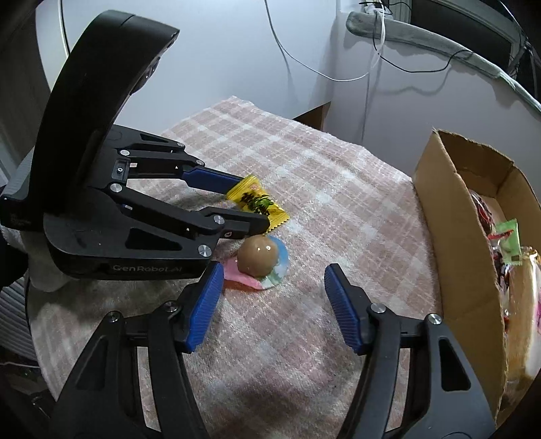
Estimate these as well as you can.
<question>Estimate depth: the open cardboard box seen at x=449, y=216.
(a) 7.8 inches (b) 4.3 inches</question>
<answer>(b)</answer>
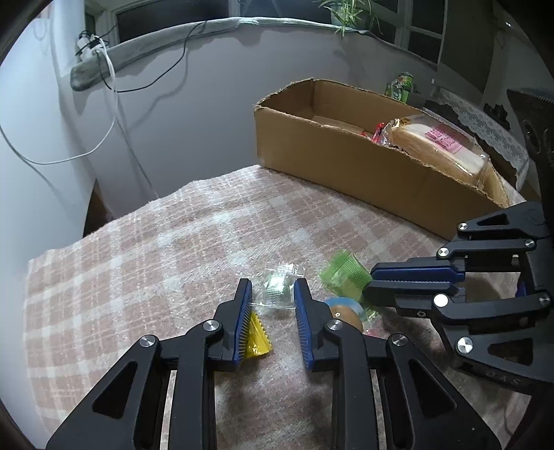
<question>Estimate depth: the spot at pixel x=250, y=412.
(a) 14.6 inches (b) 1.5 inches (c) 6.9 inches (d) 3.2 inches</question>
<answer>(d)</answer>
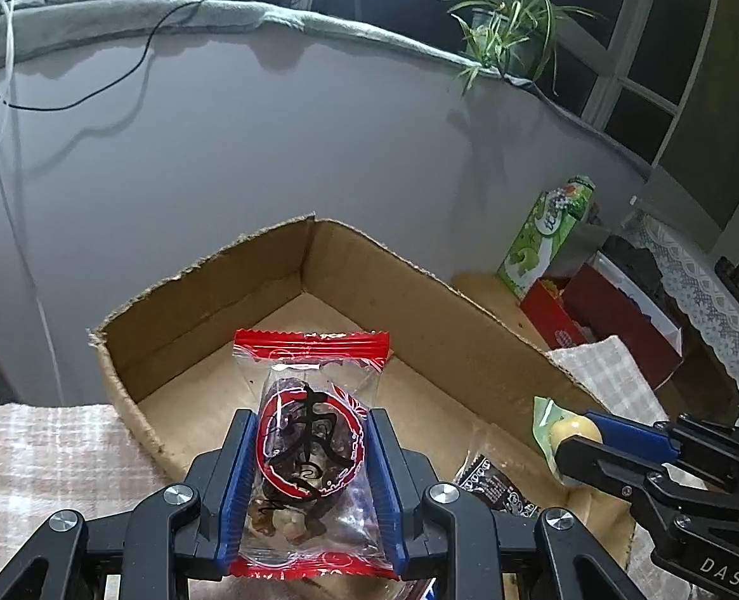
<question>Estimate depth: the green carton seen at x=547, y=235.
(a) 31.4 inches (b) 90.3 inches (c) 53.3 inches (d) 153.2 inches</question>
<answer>(a)</answer>
